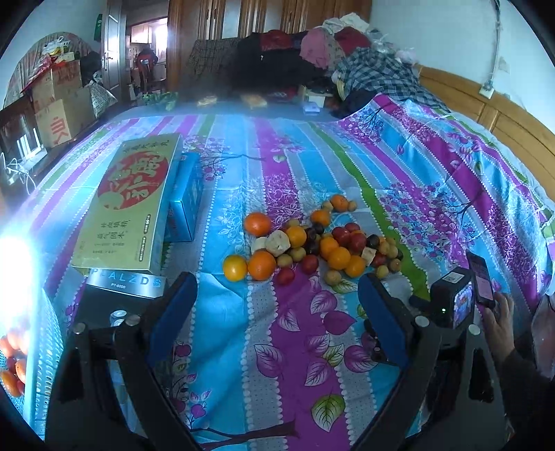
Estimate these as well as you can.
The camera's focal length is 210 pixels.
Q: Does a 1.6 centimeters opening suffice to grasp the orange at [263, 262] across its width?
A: No
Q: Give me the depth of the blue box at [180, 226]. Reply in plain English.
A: The estimated depth of the blue box at [180, 226] from the camera is 0.302 meters.
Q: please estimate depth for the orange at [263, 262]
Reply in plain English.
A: From the lens, the orange at [263, 262] is about 0.291 meters away.
